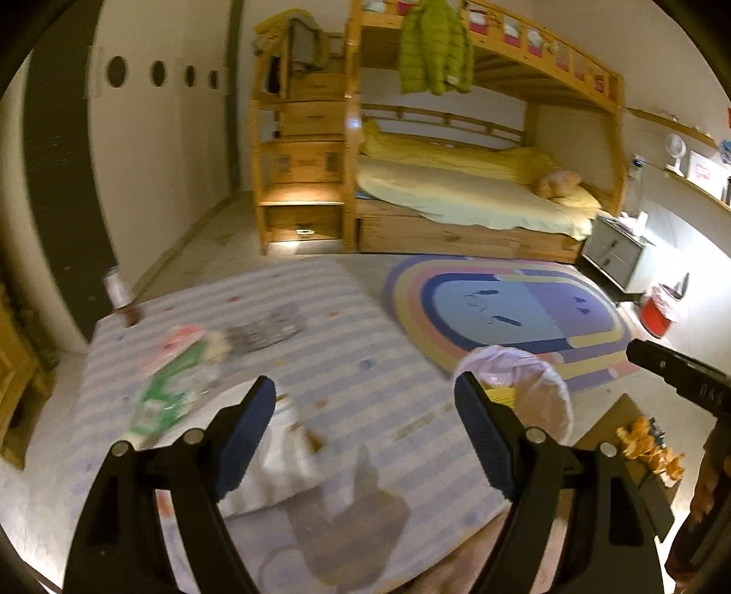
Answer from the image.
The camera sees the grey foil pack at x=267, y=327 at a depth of 35.0 cm.
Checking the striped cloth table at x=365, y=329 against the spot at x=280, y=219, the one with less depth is the striped cloth table at x=365, y=329.
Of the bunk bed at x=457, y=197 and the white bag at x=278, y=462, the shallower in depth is the white bag.
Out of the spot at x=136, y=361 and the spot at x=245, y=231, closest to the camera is the spot at x=136, y=361.
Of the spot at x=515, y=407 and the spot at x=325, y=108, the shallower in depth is the spot at x=515, y=407.
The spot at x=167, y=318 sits 35.0 cm from the camera.
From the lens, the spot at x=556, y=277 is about 139.9 cm away.
